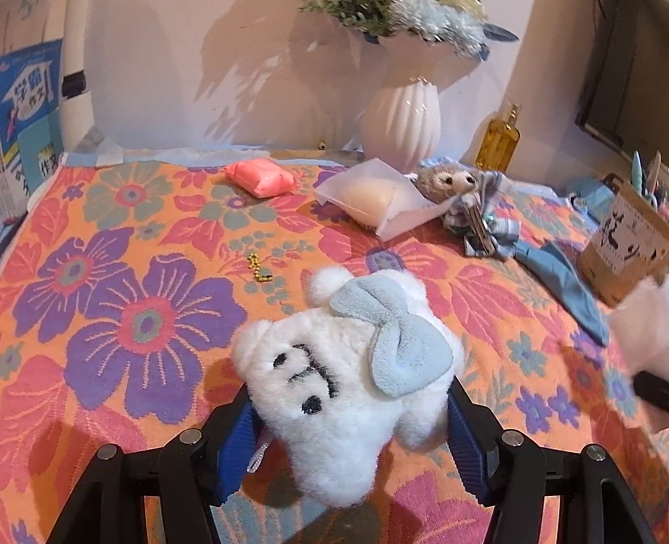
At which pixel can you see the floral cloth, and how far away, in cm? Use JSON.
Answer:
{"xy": [119, 312], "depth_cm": 15.2}

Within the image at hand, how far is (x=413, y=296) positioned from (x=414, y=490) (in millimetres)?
86

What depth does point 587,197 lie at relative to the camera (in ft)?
1.58

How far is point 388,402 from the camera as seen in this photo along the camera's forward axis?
0.271ft

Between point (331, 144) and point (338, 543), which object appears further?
point (331, 144)

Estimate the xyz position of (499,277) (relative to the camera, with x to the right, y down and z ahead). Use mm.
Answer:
(139, 2, 232)

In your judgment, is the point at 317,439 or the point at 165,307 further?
the point at 165,307

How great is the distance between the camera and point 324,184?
9.59 inches

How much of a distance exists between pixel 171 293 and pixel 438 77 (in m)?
0.44

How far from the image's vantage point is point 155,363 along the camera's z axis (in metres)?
0.13

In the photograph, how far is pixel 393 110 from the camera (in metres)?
0.29

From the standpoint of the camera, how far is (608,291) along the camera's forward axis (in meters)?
0.23

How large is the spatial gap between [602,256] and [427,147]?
22.9 centimetres

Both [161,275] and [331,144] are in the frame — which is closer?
[161,275]

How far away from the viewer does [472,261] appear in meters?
0.24

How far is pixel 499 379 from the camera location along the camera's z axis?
15.6cm

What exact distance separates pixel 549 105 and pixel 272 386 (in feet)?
2.05

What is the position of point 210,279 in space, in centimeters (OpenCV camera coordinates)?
(-7.8, 0.4, 18.4)
